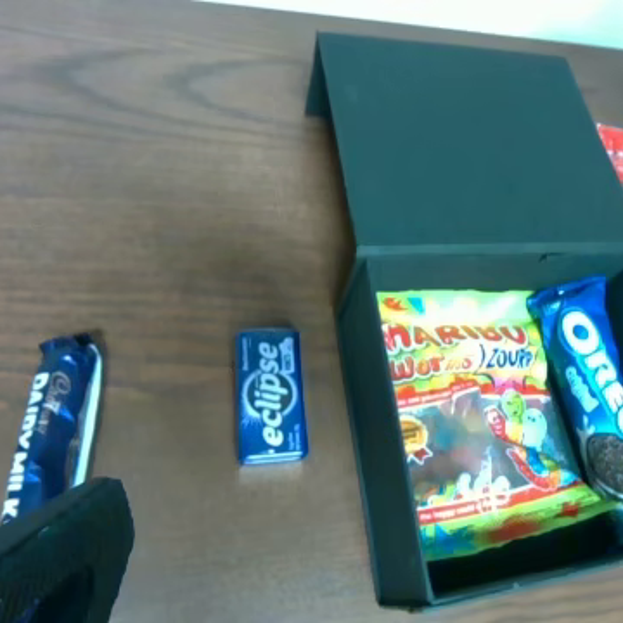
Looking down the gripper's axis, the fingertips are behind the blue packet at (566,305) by 27.7 centimetres.
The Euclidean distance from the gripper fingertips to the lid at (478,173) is 29.9 centimetres.
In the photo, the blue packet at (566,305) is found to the right of the gripper.
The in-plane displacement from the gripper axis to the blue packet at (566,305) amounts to 12.2 centimetres right and 9.3 centimetres down.
